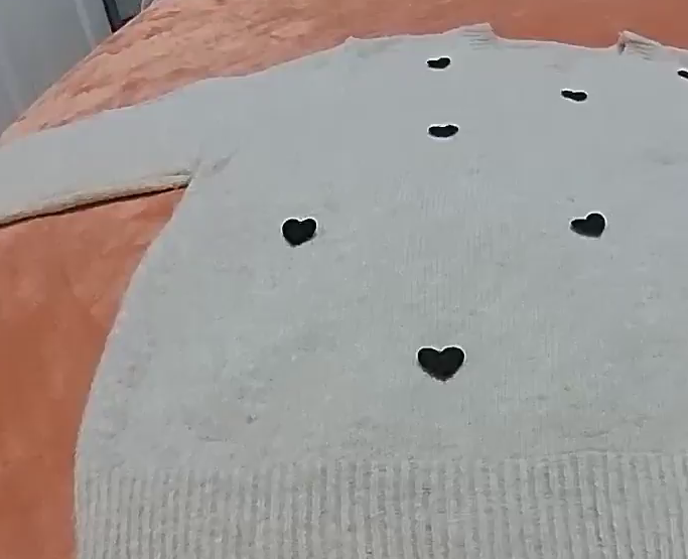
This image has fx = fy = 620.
(1) Tell me whether the small grey knit sweater located at (516, 328) is closer to the camera than the spot at (239, 268). (Y/N)
Solution: Y.
(2) Tell me whether the spot at (25, 299) is closer to the camera than the spot at (490, 408). (Y/N)
Solution: N.
(3) Tell me whether the spot at (180, 447) is closer to the camera than the spot at (268, 306). (Y/N)
Solution: Y.
(4) Find the distance between the spot at (32, 534) and the camera. Reply in plain English.
Solution: The camera depth at the spot at (32, 534) is 9.0 inches.
